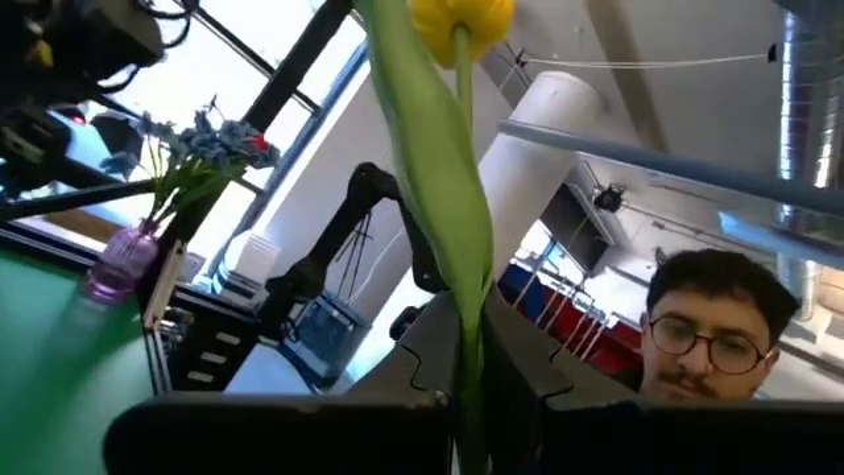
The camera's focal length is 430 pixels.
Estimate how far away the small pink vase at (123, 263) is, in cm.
62.3
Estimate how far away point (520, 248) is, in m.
3.673
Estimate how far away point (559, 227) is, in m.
4.432
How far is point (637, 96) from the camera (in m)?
2.839
